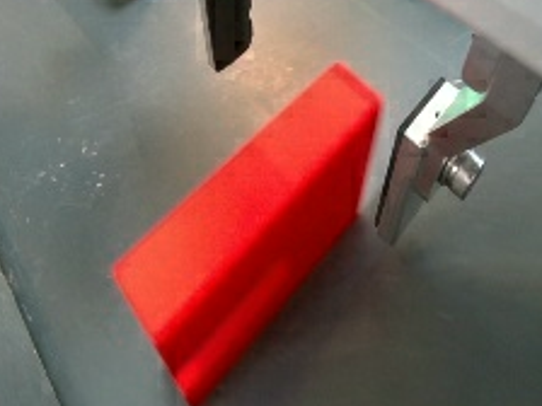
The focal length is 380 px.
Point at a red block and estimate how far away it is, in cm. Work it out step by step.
Position in the image: (223, 264)
Endpoints: (153, 338), (375, 116)
Apparent span = sqrt((375 - 153)^2 + (338 - 116)^2) = 314 px
True span: about 9.4 cm
Depth = focal length * true span / apparent span = 380 * 9.4 / 314 = 11.4 cm
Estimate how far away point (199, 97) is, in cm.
22.9
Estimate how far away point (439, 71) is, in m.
0.242
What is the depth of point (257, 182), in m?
0.122
